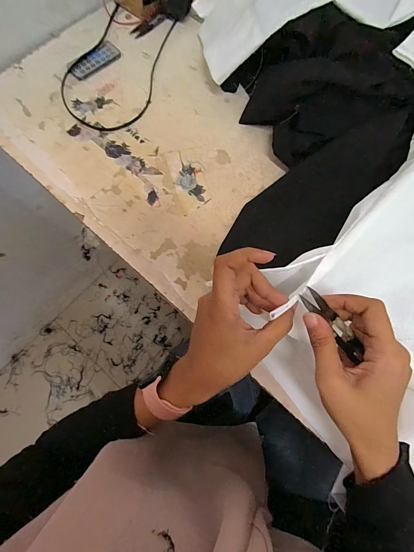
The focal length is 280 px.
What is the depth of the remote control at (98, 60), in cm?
45.4
